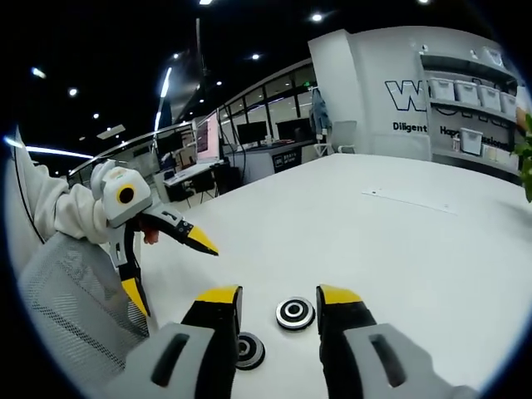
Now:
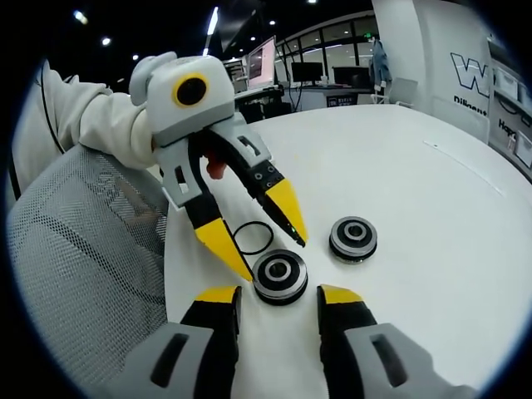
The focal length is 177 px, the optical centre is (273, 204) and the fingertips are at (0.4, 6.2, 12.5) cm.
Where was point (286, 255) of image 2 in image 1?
[245, 336]
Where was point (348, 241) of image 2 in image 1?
[290, 317]
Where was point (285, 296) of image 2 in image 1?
[250, 364]
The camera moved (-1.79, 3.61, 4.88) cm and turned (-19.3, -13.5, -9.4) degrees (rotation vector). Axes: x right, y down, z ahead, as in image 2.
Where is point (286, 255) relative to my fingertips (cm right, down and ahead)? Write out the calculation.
In image 1: (245, 336)
Lens distortion: too large to triangulate
Depth by eye ~ 13.2 cm
Right of the camera = (x - centre x) * depth / focal length = (286 - 273) * 13.2 / 177 = 1.0 cm
Down from the camera = (y - centre y) * depth / focal length = (255 - 204) * 13.2 / 177 = 3.8 cm
Offset = (right, down, depth) - fingertips = (1.0, 3.8, 13.2) - (0.4, 6.2, 12.5) = (0.6, -2.4, 0.7) cm
Between the fingers? no
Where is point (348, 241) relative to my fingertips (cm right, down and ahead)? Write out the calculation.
In image 1: (290, 317)
Lens distortion: too large to triangulate
Depth by eye ~ 13.2 cm
Right of the camera ~ 6.1 cm
Down from the camera ~ 3.0 cm
Offset = (right, down, depth) - fingertips = (6.1, 3.0, 13.2) - (0.4, 6.2, 12.5) = (5.7, -3.2, 0.7) cm
Between the fingers? no
